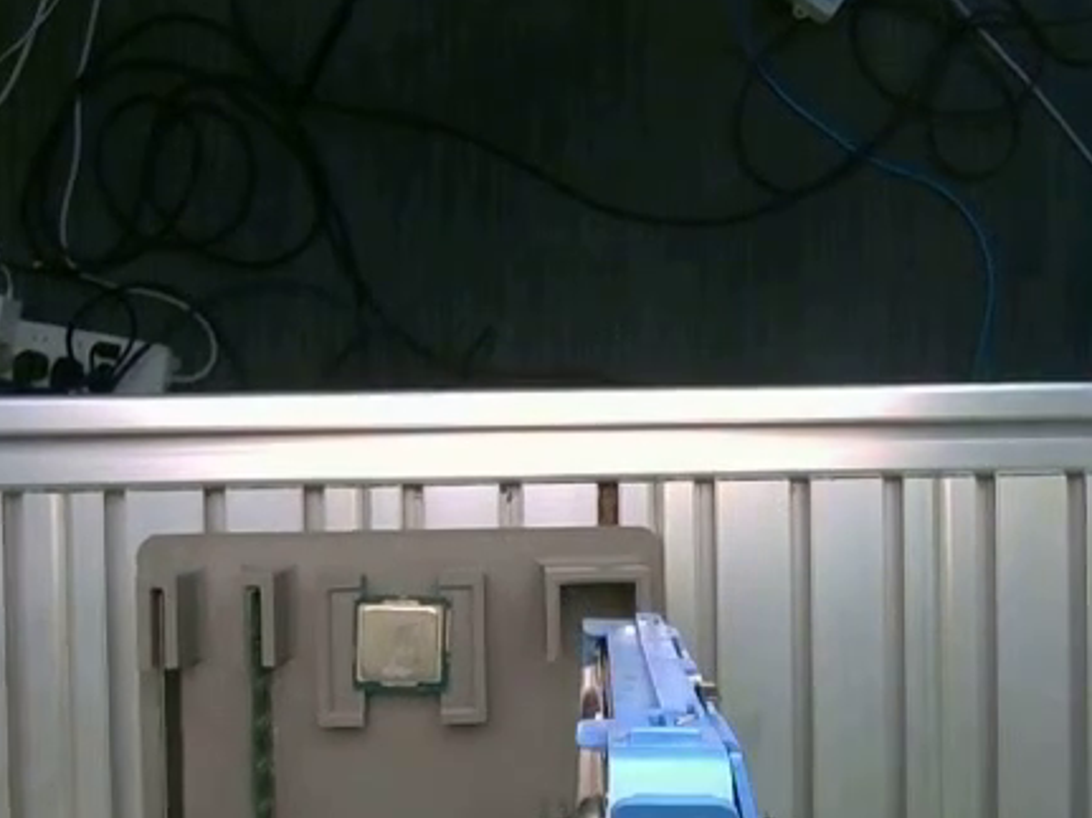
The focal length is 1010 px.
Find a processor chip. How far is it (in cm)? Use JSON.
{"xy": [401, 641], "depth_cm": 38.6}
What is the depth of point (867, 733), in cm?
41.7
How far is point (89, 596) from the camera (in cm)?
39.7
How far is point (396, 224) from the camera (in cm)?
121.0
